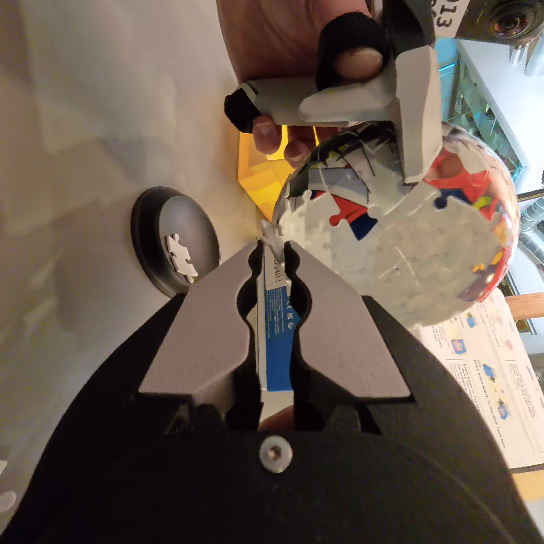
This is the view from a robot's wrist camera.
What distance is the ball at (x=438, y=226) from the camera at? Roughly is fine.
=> 11 cm
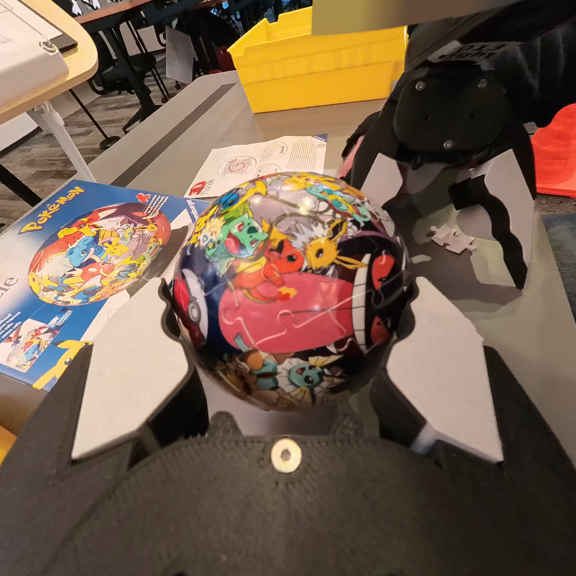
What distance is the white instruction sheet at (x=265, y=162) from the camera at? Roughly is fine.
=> 38 cm
